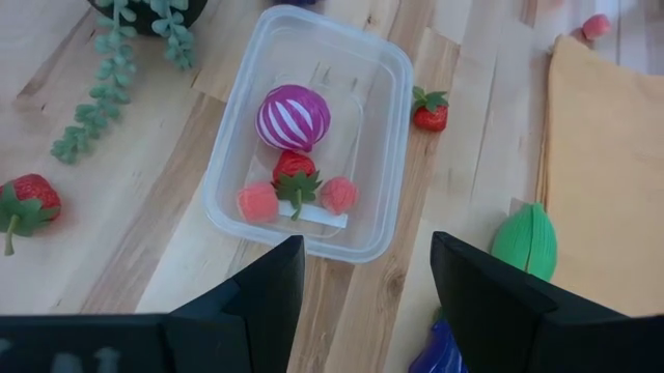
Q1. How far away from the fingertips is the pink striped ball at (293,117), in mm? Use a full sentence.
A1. Measured from the fingertips, the pink striped ball at (293,117) is 138 mm away.

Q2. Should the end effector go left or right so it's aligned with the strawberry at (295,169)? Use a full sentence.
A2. To reach the strawberry at (295,169), the hand has to go left.

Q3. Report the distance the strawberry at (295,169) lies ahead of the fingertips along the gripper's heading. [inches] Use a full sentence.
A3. Counting only the direction the gripper points, the strawberry at (295,169) is ahead of the jaw tips by 5.0 in.

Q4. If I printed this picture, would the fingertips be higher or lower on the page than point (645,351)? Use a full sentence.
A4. In the picture, the fingertips appear higher than point (645,351).

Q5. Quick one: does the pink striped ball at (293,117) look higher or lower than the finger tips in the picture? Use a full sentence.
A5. In the picture, the pink striped ball at (293,117) appears higher than the finger tips.

